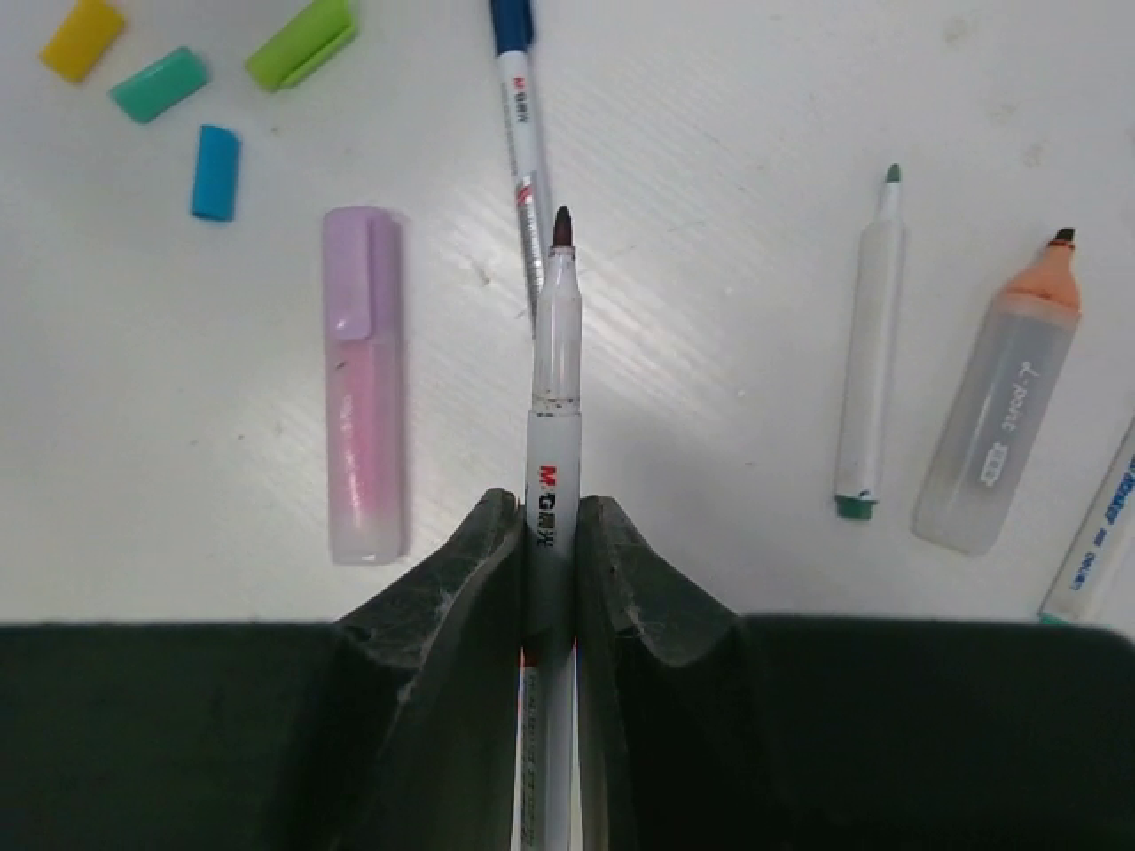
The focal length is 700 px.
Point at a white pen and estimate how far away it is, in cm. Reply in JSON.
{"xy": [880, 247], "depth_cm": 21.6}
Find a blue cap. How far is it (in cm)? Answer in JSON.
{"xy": [219, 151], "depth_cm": 23.5}
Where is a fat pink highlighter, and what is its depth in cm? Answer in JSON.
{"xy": [360, 234], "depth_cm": 22.1}
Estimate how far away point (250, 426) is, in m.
0.240
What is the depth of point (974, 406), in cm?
21.1
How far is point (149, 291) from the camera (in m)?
0.244
